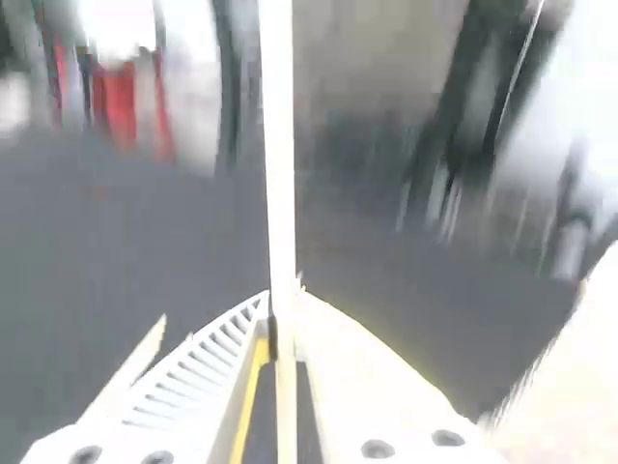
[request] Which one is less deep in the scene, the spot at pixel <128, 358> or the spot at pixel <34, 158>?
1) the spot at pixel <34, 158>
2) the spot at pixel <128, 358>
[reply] 2
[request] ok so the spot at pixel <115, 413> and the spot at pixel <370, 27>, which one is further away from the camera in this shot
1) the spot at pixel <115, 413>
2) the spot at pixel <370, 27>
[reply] 2
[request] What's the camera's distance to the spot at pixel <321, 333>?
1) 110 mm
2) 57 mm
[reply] 1
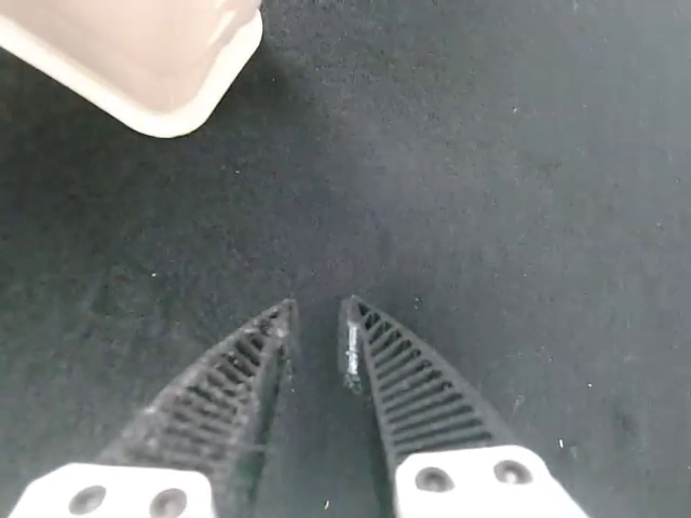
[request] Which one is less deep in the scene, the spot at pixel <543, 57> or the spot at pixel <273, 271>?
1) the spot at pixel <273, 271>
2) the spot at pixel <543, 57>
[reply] 1
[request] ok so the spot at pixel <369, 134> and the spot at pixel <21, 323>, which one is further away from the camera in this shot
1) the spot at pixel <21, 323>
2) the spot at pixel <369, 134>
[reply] 2
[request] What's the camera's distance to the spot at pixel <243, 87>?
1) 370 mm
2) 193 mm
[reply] 2
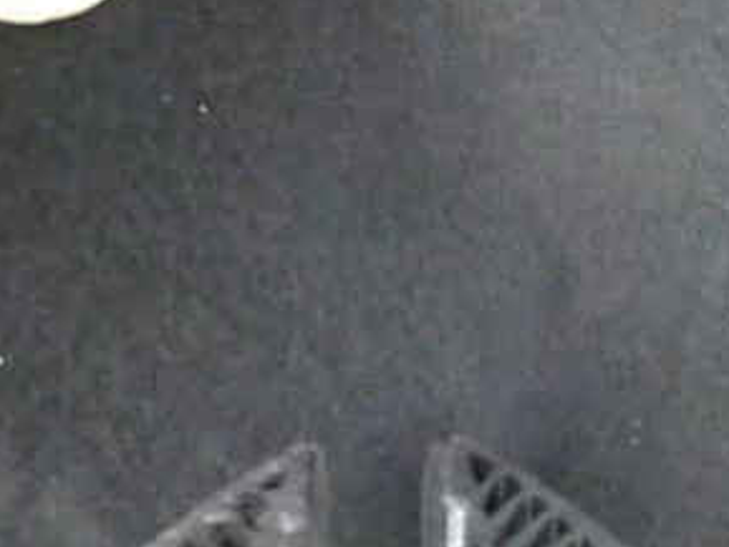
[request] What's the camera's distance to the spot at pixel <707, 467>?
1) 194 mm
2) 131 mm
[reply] 1
